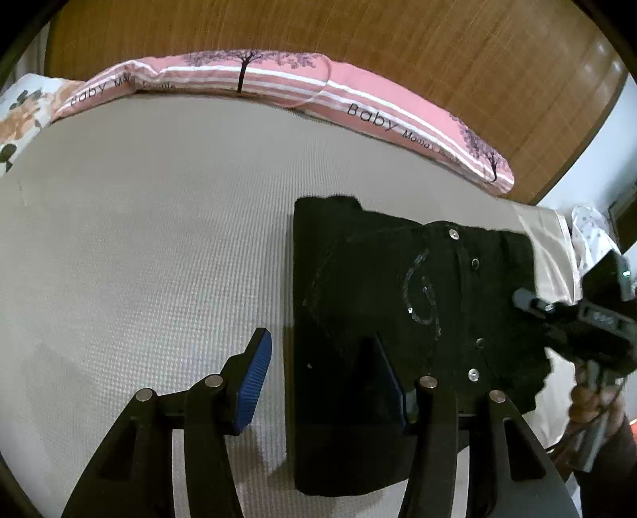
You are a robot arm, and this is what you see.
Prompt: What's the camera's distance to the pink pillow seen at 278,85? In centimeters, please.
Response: The pink pillow seen at 278,85 sits about 32 centimeters away.

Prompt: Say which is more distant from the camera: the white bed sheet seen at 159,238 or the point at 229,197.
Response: The point at 229,197, by depth.

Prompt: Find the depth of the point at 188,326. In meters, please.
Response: It's roughly 0.15 meters from the lens.

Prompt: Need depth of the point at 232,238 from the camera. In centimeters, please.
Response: The point at 232,238 sits about 20 centimeters away.

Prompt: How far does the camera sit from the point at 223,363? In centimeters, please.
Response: The camera is 15 centimeters from the point at 223,363.

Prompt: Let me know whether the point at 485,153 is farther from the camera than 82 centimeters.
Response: nope

